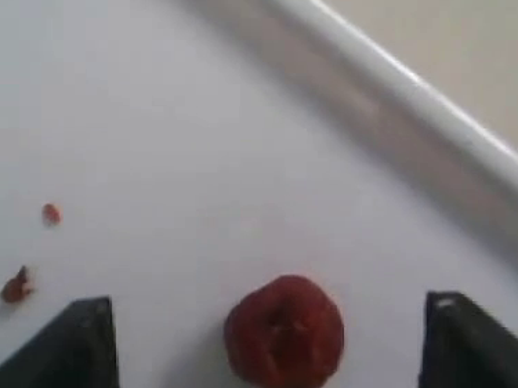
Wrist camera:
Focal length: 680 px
How wide is the loose date at (285, 334), for grasping purposes? Roughly is fine. Reply in plain English. It measures about 24 mm.
